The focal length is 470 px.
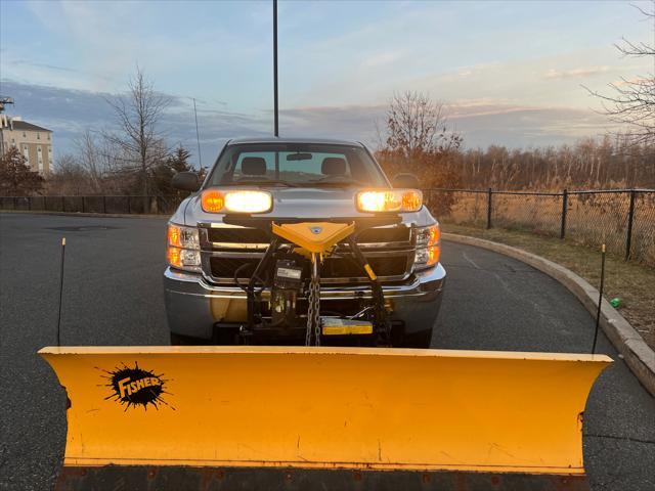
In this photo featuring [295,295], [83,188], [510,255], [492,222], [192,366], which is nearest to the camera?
[192,366]

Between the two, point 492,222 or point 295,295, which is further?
point 492,222

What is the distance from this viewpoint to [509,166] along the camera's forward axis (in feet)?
131

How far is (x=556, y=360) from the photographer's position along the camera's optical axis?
6.43 feet

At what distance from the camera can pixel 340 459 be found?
205 centimetres

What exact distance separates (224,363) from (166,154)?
28.3m

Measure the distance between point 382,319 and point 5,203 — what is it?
137ft

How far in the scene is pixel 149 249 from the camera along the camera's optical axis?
10.7 m

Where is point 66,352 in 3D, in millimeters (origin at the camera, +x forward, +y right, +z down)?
(1971, -1095, 448)

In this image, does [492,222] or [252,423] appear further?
[492,222]

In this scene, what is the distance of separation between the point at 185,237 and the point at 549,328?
3.72m

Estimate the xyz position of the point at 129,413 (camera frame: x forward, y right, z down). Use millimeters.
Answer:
(2090, -879, 747)

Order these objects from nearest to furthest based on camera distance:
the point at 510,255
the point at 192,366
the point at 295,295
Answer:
1. the point at 192,366
2. the point at 295,295
3. the point at 510,255

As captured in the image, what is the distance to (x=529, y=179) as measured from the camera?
109ft

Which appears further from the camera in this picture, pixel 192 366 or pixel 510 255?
pixel 510 255

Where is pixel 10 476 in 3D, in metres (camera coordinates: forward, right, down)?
(2.36, -1.59, 1.16)

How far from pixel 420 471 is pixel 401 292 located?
1225 millimetres

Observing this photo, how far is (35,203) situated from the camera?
34.0m

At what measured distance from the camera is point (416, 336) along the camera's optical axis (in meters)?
3.28

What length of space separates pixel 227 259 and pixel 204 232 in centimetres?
22

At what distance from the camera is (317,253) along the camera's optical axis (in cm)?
249

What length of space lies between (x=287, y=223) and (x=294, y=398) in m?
1.13

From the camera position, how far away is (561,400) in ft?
6.79
